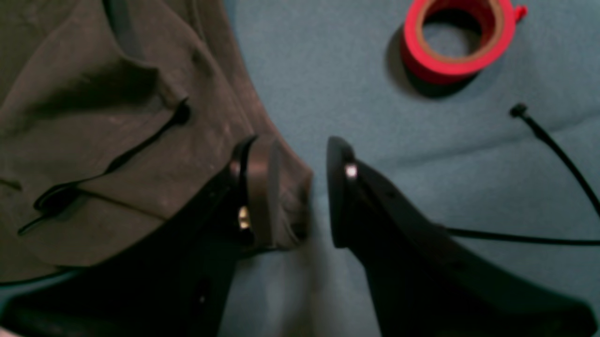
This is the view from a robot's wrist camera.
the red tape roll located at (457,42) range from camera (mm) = 133
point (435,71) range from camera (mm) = 123
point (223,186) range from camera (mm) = 83
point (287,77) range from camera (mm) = 151
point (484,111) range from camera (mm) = 132
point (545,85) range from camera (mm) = 126
